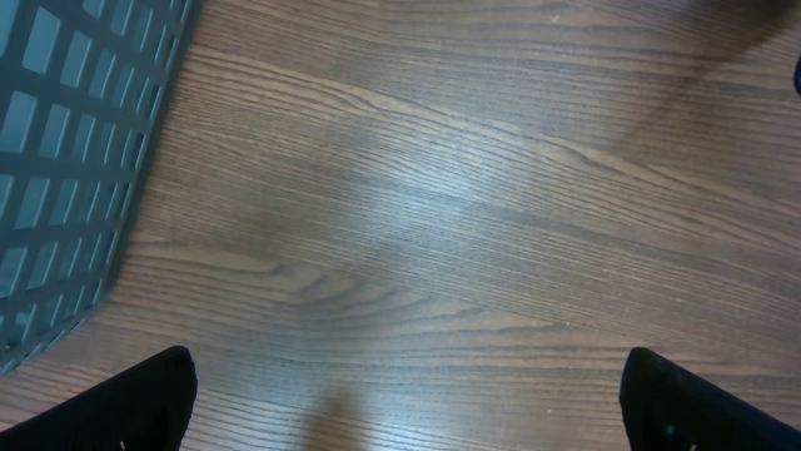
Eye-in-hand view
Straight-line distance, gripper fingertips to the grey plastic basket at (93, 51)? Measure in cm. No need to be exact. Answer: About 22 cm
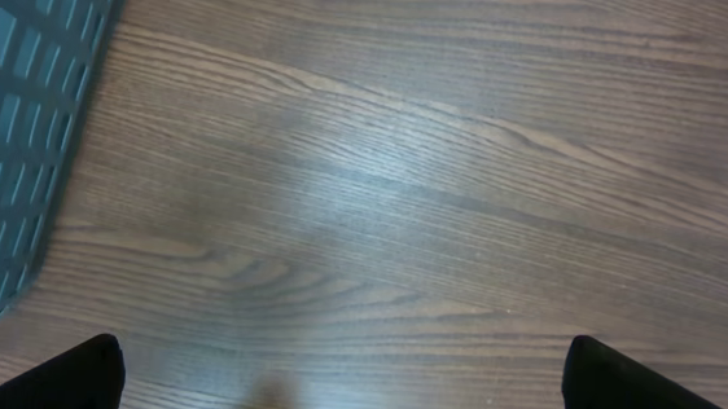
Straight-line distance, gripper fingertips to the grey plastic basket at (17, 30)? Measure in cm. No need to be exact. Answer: About 22 cm
